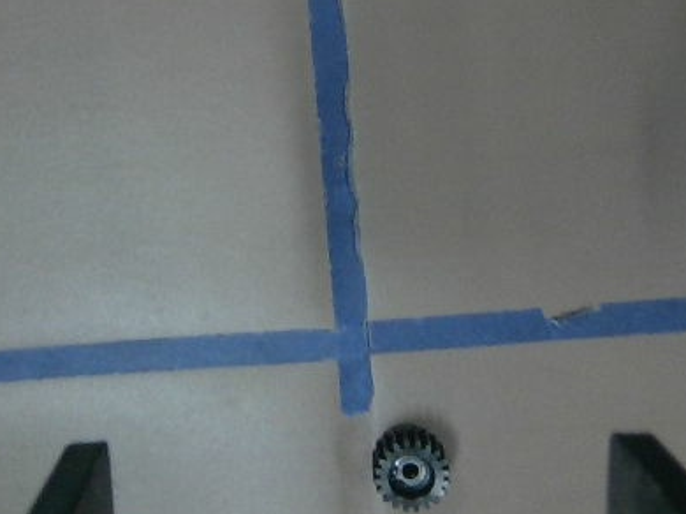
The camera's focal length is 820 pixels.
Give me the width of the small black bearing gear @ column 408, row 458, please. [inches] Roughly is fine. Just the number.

1

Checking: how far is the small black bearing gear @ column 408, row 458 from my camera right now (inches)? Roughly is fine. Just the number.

9

